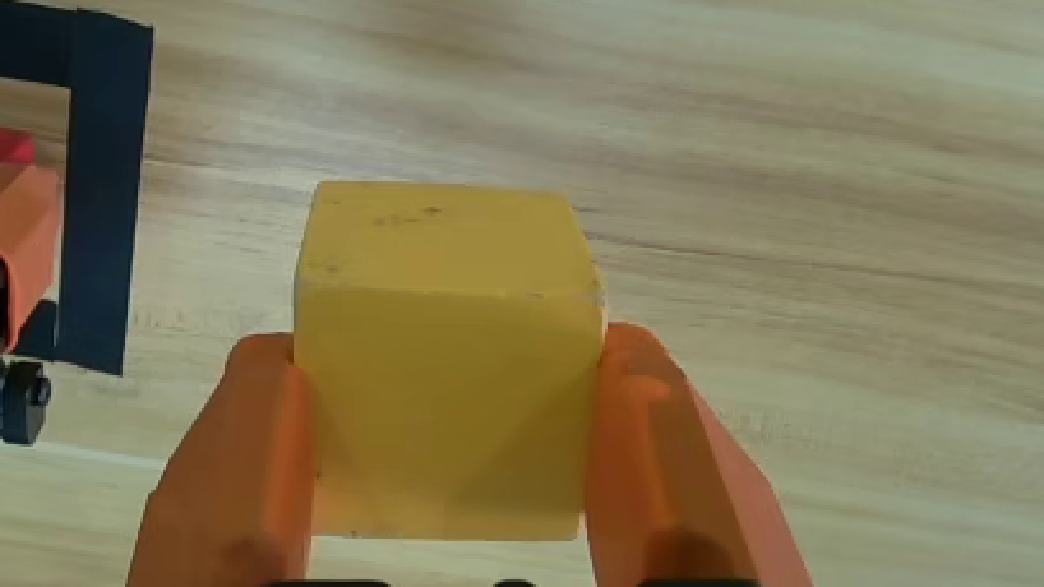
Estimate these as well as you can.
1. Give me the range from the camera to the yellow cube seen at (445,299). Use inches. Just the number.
5.1
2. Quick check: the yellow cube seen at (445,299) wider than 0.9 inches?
Yep.
